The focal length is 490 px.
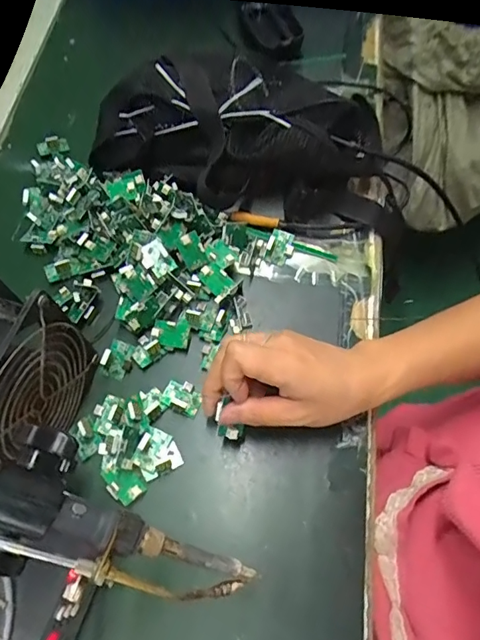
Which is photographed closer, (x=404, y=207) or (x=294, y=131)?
(x=294, y=131)

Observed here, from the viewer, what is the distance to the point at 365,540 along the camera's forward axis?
1.126ft

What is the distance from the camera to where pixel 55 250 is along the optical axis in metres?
0.45

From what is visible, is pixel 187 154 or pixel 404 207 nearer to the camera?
pixel 187 154

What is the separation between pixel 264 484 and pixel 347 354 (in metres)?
0.11

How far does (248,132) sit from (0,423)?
30.5cm

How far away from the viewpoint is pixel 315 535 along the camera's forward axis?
0.34 m

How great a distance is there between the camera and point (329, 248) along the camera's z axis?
43.8cm

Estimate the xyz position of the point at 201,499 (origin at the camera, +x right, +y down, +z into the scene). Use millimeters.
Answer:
(-28, 132, 357)

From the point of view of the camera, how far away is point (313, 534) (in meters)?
0.34

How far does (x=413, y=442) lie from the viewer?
406 millimetres

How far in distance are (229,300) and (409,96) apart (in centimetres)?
70.9

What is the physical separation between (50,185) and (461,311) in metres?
0.38

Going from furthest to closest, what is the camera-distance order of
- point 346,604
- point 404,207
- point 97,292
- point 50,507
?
point 404,207, point 97,292, point 346,604, point 50,507

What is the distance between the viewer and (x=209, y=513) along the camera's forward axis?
0.35 meters

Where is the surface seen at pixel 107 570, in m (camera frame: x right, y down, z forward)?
(-0.059, 0.111, 0.216)

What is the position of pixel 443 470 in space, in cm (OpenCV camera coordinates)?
(15.5, 11.5, 37.0)

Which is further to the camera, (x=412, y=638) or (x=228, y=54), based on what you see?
(x=228, y=54)

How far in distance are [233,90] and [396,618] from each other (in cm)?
45.3

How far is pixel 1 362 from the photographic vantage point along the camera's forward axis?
0.28m

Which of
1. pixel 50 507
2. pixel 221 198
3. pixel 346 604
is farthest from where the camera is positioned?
pixel 221 198

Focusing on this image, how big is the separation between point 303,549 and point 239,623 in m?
0.06

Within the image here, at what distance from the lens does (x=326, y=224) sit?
442 mm
